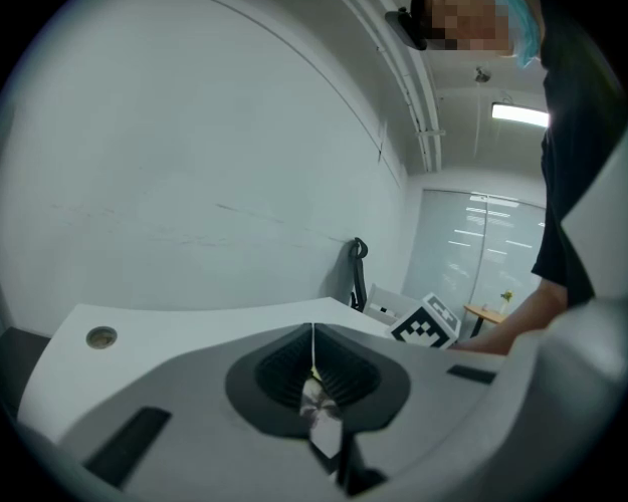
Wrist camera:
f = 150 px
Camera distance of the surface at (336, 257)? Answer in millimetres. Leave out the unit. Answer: 1138
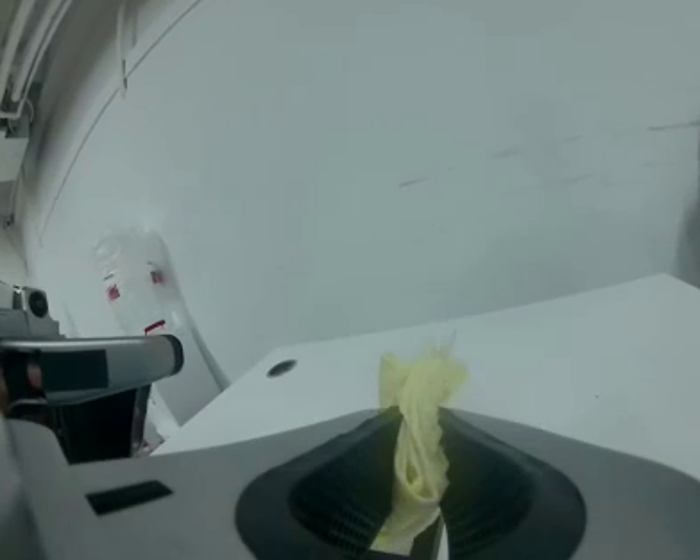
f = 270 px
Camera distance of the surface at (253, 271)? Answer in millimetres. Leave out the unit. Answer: 1002
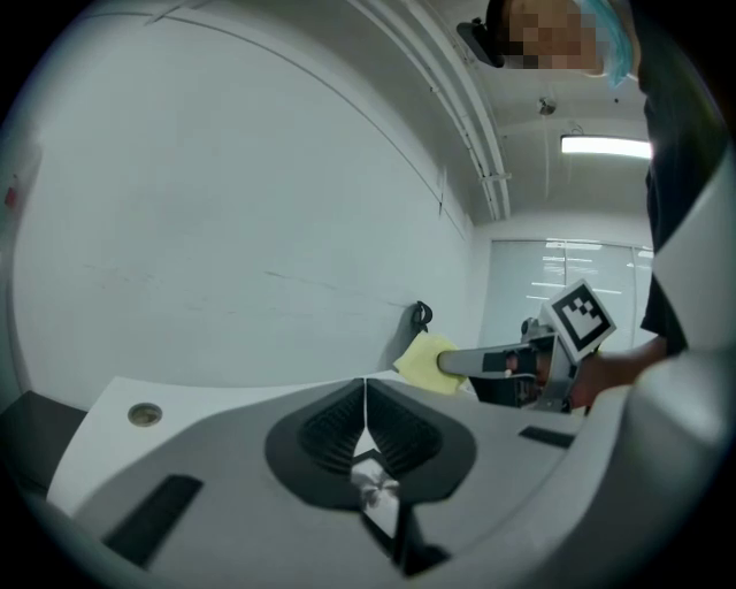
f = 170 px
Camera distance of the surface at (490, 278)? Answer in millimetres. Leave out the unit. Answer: 2129
